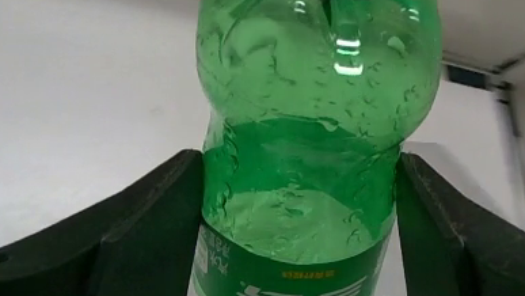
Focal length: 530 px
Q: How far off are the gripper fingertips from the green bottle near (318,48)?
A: Approximately 4.9 centimeters.
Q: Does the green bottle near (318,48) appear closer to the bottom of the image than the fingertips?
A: No.
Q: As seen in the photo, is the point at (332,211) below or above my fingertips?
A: Below.
